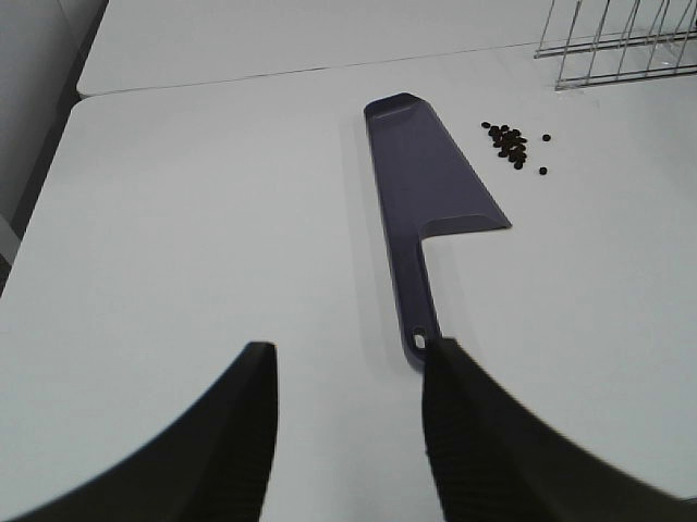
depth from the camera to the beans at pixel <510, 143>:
446 mm.
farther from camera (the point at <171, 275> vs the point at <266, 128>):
The point at <266, 128>.
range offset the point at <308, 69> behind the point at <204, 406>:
450 mm.
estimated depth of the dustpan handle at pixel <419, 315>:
348 mm.
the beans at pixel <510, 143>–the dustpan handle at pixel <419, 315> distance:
185 mm.
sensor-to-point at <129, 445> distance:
316 mm.
